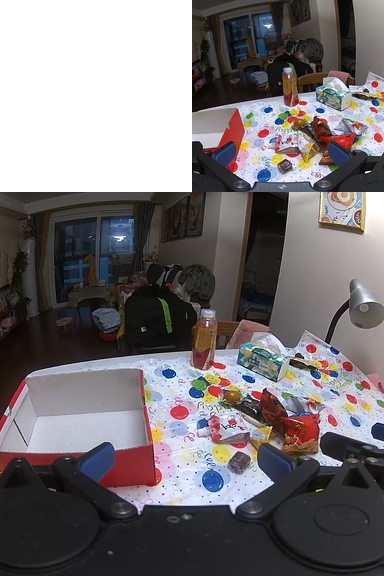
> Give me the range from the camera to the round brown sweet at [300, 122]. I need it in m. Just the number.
0.51
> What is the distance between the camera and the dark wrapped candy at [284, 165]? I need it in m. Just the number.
0.34
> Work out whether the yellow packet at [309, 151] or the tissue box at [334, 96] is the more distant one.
tissue box
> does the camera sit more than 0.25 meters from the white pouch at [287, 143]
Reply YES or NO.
YES
